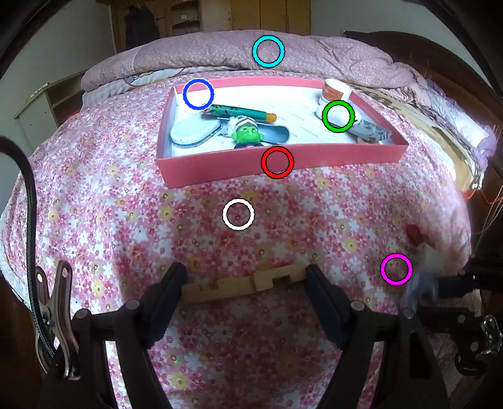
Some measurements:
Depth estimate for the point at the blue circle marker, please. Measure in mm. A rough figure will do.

233 millimetres

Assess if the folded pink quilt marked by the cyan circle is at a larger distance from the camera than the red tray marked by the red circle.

yep

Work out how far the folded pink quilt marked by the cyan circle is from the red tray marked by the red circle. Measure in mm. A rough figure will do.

723 millimetres

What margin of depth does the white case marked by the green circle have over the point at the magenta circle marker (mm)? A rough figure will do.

76 millimetres

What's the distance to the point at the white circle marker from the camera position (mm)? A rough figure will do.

143 millimetres

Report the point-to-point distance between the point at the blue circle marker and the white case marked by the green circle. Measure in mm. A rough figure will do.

194 millimetres

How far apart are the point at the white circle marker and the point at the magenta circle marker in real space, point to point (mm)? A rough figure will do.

141 millimetres

